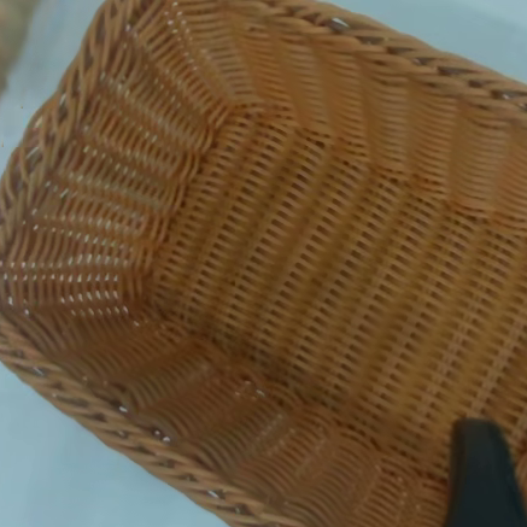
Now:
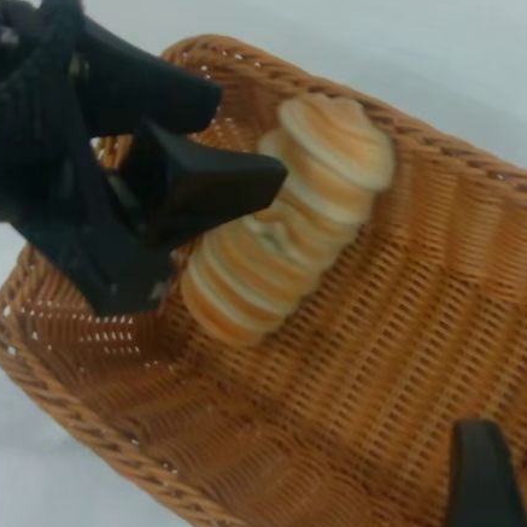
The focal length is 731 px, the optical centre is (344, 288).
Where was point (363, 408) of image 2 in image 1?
[368, 359]
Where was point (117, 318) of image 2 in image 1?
[101, 277]
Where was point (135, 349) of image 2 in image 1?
[123, 308]
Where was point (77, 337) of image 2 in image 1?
[57, 299]
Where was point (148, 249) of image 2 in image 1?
moved
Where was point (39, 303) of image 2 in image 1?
[11, 265]
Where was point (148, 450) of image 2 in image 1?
[137, 418]
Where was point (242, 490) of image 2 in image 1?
[241, 454]
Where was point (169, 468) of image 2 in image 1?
[160, 436]
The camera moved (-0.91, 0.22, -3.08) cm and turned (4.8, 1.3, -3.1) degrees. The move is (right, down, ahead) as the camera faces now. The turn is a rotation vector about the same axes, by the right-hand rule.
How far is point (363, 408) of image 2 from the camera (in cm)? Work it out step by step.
In image 1: (368, 359)
Lens distortion: small
Without the rotation = (368, 359) rotated by (-4.8, -1.3, 3.1) degrees = (346, 422)
Disparity in x = 346 − 363 = -17 px
Pixels from centre = 346 − 344 = 2 px
Depth = (focal length × move right − pixels from centre × move ahead) / disparity = (731 × (-0.91) − 2 × (-3.08)) / (-17) = (-665.21 − (-6.16)) / (-17) = -659.05 / (-17) = 38.8 cm
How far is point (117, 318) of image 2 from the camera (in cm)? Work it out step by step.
In image 1: (101, 277)
Lens distortion: small
Without the rotation = (101, 277) rotated by (-4.8, -1.3, 3.1) degrees = (81, 325)
Disparity in x = 81 − 117 = -36 px
Pixels from centre = 81 − 344 = -263 px
Depth = (focal length × move right − pixels from centre × move ahead) / disparity = (731 × (-0.91) − (-263) × (-3.08)) / (-36) = (-665.21 − 810.04) / (-36) = -1475.25 / (-36) = 41.0 cm
